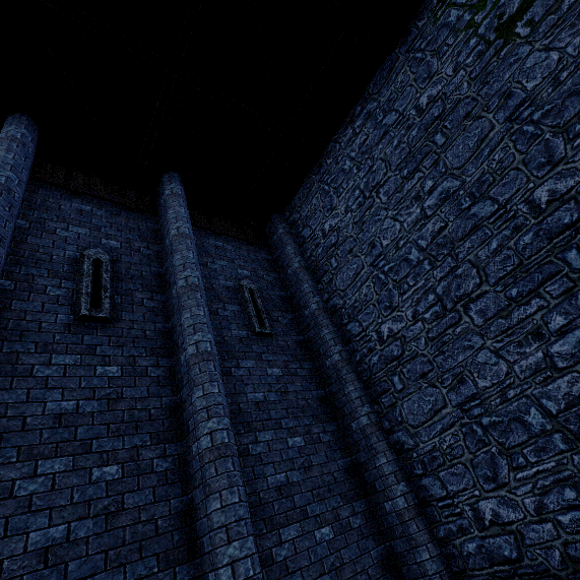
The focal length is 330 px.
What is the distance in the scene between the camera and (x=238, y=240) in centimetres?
969

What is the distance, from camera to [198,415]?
4700mm

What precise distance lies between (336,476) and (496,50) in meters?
8.42

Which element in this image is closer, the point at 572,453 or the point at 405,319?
the point at 572,453

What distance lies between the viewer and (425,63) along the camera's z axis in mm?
7193

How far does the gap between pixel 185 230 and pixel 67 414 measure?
164 inches

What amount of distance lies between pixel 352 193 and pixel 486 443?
6076mm

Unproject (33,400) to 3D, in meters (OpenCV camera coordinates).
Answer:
(-3.38, 1.47, 4.33)

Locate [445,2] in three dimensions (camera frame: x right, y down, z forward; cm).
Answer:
(331, -609, 704)

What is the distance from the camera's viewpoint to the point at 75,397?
4.62m

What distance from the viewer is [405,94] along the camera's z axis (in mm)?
7476

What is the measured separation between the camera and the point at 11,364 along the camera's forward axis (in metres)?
4.48

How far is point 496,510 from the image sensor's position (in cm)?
473

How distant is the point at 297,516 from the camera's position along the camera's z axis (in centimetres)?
515

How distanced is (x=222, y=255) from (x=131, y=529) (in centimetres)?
618

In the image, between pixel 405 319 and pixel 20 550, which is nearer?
pixel 20 550

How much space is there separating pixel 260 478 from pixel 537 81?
7923 millimetres

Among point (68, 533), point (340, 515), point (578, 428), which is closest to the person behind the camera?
point (68, 533)

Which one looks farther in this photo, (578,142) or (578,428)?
(578,142)

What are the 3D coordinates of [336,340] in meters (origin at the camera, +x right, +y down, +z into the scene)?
(1.12, 1.21, 7.64)

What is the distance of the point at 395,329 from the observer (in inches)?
262

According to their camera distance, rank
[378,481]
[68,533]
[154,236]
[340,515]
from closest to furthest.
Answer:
[68,533] < [340,515] < [378,481] < [154,236]

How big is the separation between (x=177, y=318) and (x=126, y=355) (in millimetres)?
1032
